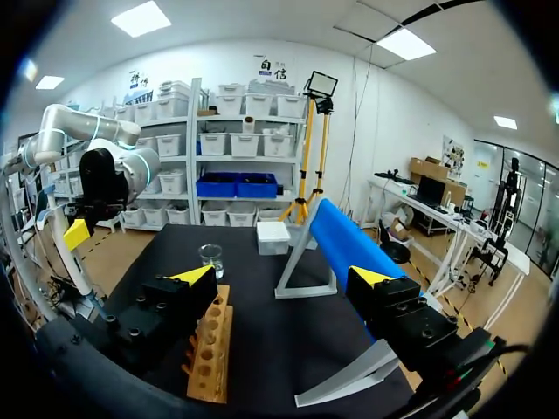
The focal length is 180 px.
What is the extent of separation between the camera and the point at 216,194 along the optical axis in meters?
1.81

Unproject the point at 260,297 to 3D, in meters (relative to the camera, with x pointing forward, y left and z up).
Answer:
(0.423, 0.057, -0.238)

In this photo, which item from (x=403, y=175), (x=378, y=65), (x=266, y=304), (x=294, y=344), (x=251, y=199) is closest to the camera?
(x=294, y=344)

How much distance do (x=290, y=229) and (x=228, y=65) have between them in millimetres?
2318

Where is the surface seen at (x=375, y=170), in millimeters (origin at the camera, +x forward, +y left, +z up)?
(2628, -1455, 521)

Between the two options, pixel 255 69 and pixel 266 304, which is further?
pixel 255 69

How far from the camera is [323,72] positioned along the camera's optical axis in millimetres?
2027

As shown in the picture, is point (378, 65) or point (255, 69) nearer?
point (255, 69)

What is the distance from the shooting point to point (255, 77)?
76.57 inches

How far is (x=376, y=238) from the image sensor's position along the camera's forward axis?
2.31m

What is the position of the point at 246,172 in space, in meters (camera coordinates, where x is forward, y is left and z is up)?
(2.359, 0.474, 0.409)

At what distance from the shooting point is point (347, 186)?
260.8cm

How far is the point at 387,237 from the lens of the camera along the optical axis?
4.043ft

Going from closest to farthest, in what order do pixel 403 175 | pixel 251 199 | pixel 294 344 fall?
1. pixel 294 344
2. pixel 251 199
3. pixel 403 175

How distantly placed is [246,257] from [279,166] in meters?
1.93

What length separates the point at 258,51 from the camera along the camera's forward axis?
1813 millimetres

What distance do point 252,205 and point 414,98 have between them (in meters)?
3.37

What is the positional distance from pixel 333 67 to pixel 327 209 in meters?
2.64

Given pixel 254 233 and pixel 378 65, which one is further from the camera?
pixel 378 65

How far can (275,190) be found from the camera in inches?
73.80

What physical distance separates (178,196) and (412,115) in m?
3.81

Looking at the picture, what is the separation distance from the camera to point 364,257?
18.6 cm

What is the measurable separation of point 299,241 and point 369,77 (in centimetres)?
296.0
